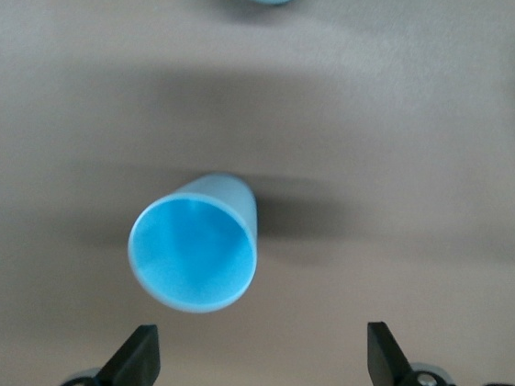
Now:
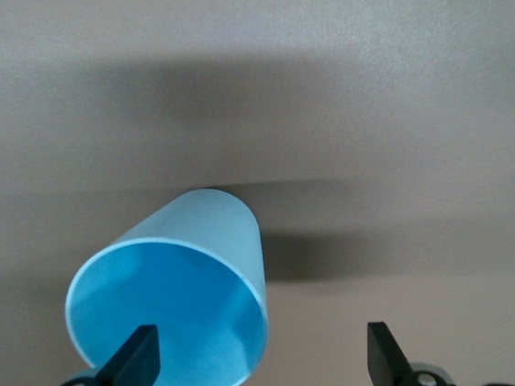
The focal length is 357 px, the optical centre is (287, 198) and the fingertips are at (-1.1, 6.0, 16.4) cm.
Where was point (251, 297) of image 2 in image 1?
[248, 246]
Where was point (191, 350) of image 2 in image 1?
[203, 276]
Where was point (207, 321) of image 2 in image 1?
[214, 261]
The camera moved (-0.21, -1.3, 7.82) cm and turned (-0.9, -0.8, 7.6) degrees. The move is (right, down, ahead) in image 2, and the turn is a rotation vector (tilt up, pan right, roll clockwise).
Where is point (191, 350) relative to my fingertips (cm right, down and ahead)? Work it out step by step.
Match in image 1: (203, 276)
Lens distortion: small
Without the rotation = (203, 276) rotated by (0.9, 0.8, -7.6) degrees = (219, 280)
Disparity in y = 280 - 350 = -70 px
Pixels from centre = 280 - 198 = 82 px
Depth = (focal length × move down - pixels from centre × move ahead) / disparity = (357 × (-1.3) - 82 × 7.82) / (-70) = (-464.1 - 641.24) / (-70) = -1105.34 / (-70) = 15.8 cm
Right of the camera = (x - centre x) × depth / focal length = (191 - 287) × 15.8 / 357 = -4.2 cm
Down from the camera = (y - centre y) × depth / focal length = (350 - 198) × 15.8 / 357 = 6.7 cm
Offset = (right, down, depth) - fingertips = (-4.2, 6.7, 15.8) - (-1.1, 6.0, 16.4) = (-3.1, 0.7, -0.6) cm
Would closing now pinch that exact spot? maybe
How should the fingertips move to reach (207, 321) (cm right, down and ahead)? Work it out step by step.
Match in image 1: (214, 261)
Lens distortion: small
Without the rotation = (214, 261) rotated by (0.9, 0.8, -7.6) degrees = (228, 264)
Disparity in y = 264 - 321 = -57 px
Pixels from centre = 264 - 198 = 66 px
Depth = (focal length × move down - pixels from centre × move ahead) / disparity = (357 × (-1.3) - 66 × 7.82) / (-57) = (-464.1 - 516.12) / (-57) = -980.22 / (-57) = 17.2 cm
Right of the camera = (x - centre x) × depth / focal length = (207 - 287) × 17.2 / 357 = -3.9 cm
Down from the camera = (y - centre y) × depth / focal length = (321 - 198) × 17.2 / 357 = 5.9 cm
Offset = (right, down, depth) - fingertips = (-3.9, 5.9, 17.2) - (-1.1, 6.0, 16.4) = (-2.8, -0.1, 0.8) cm
Would closing now pinch that exact spot? maybe
